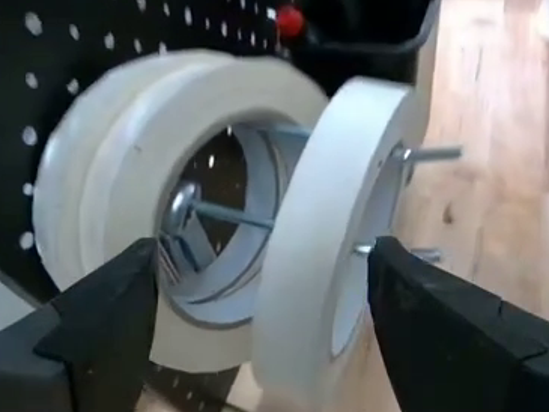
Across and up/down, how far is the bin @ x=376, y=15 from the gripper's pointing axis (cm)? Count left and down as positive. -9.7, -4.6
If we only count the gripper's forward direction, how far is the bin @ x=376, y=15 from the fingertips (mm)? 261
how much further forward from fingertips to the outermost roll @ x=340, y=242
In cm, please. 2.2
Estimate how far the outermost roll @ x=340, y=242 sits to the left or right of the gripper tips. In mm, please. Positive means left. -22
